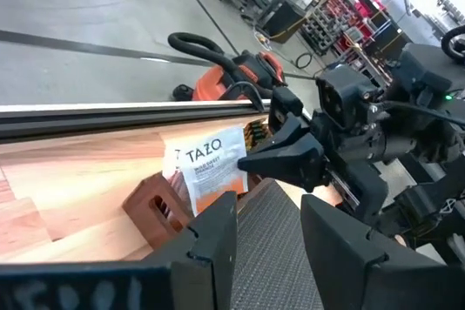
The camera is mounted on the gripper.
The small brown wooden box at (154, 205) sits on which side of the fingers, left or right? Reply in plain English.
The small brown wooden box at (154, 205) lies to the gripper's left.
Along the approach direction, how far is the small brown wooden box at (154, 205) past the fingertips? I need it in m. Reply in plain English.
The remaining forward travel before the fingers are even with the small brown wooden box at (154, 205) is 0.137 m.
